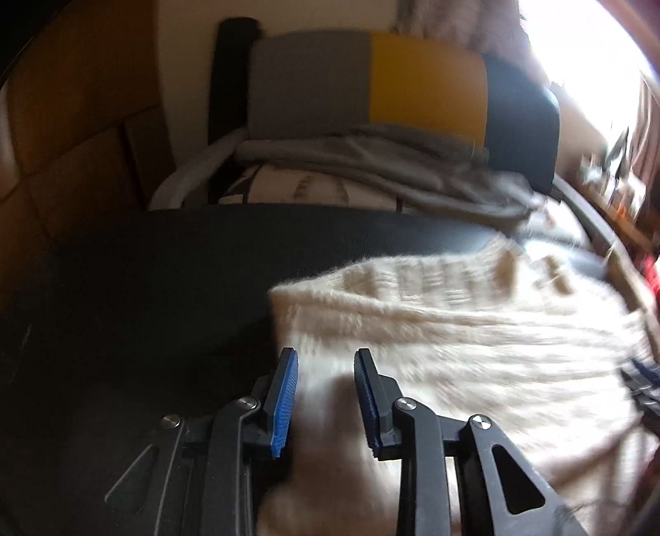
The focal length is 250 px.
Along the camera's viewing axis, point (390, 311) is 16 cm out.
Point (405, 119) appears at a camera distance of 62 cm.
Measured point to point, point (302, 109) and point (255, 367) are 79 cm apart.
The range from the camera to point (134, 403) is 13 cm.
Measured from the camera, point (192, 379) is 14 cm away.
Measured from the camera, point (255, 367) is 15 cm away.
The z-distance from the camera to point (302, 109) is 66 cm.
